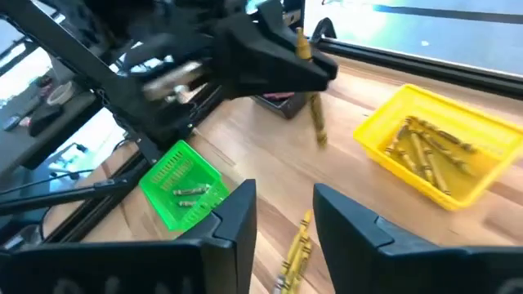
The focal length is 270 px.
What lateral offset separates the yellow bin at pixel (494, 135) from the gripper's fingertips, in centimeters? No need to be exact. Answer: It comes to 25 centimeters to the right.
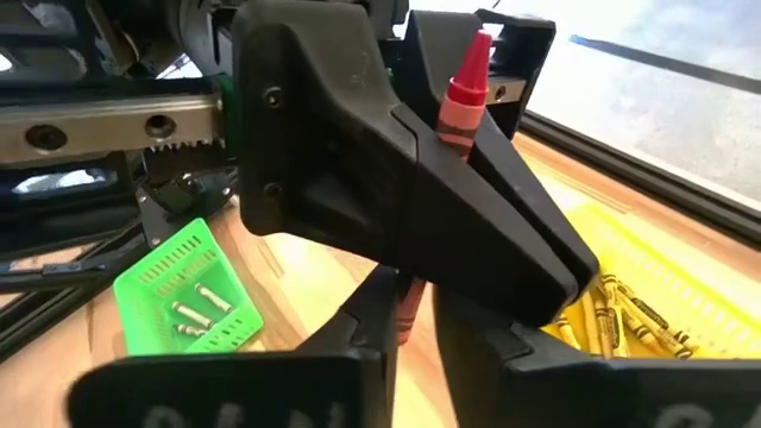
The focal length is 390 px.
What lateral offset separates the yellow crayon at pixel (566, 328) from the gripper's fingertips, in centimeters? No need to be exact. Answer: It comes to 13 centimeters to the right.
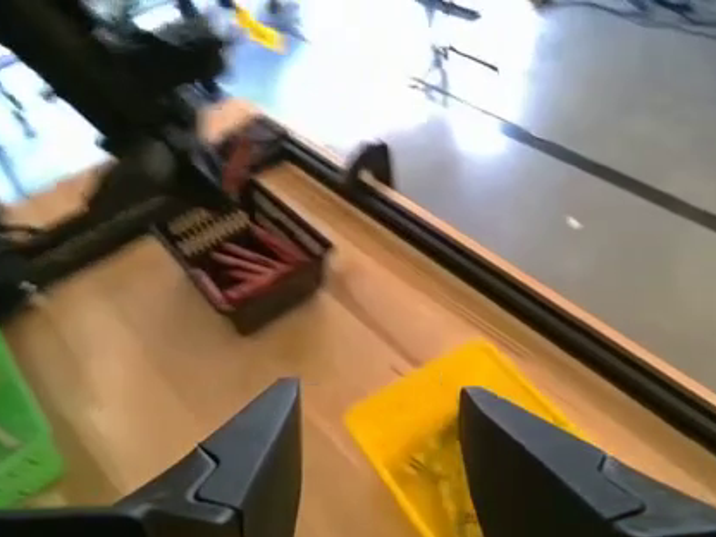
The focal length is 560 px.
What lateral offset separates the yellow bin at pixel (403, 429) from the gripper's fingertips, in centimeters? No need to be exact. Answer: It comes to 3 centimeters to the right.
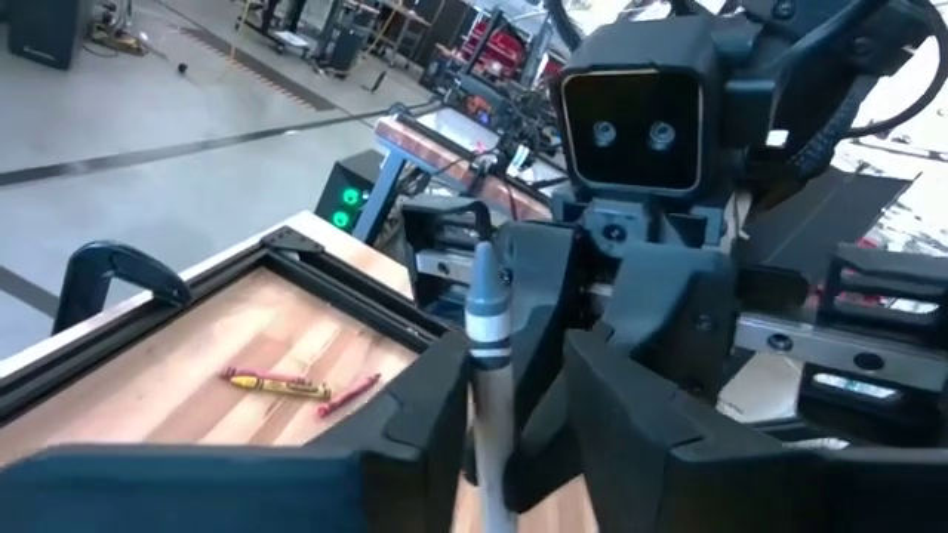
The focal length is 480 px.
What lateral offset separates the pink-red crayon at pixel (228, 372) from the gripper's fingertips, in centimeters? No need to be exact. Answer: It comes to 23 centimeters to the left.
